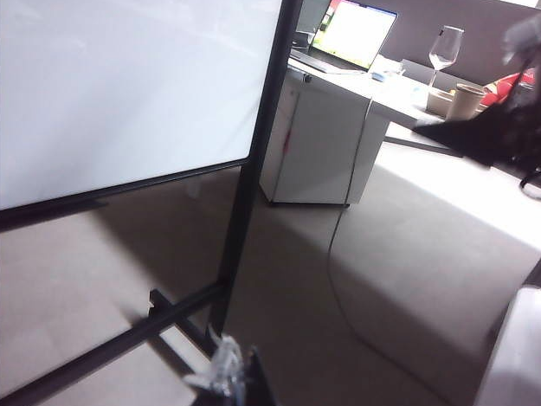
**Question:** From where this photo was taken, how far away is the laptop at pixel (350, 35) in m?
**Answer:** roughly 1.48 m

**Question:** From where this photo was taken, how far away is the cup at pixel (466, 100) in m?
**Answer:** roughly 0.99 m

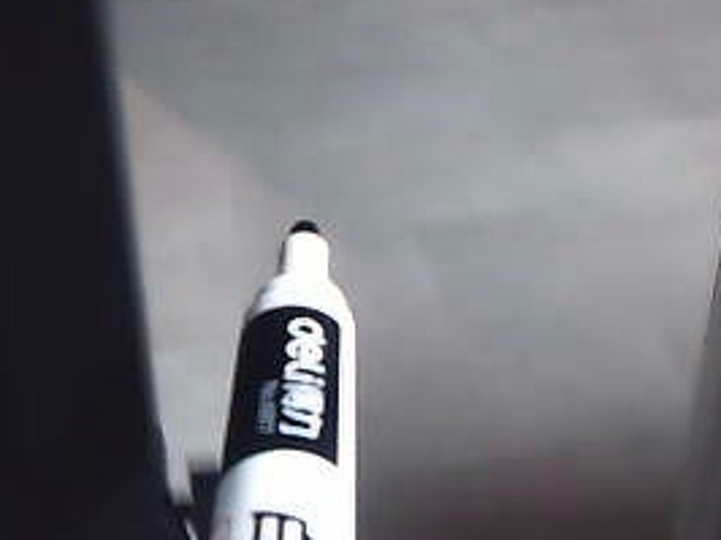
**Question:** From where this photo was taken, how far away is the spot at (478, 389) in m?
**Answer:** roughly 1.69 m

**Question:** From where this photo was taken, how far away is the spot at (79, 69) in m?
**Answer:** roughly 0.16 m

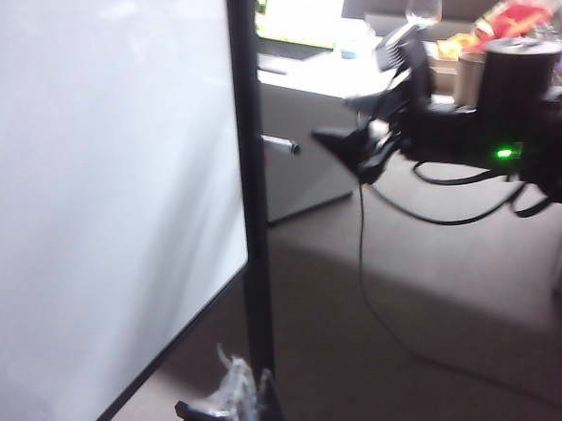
**Question:** From where this photo was taken, how far away is the whiteboard at pixel (97, 175) in m?
**Answer:** roughly 0.36 m

**Question:** From where this photo was taken, how far away is the spot at (300, 140) in m?
**Answer:** roughly 1.68 m

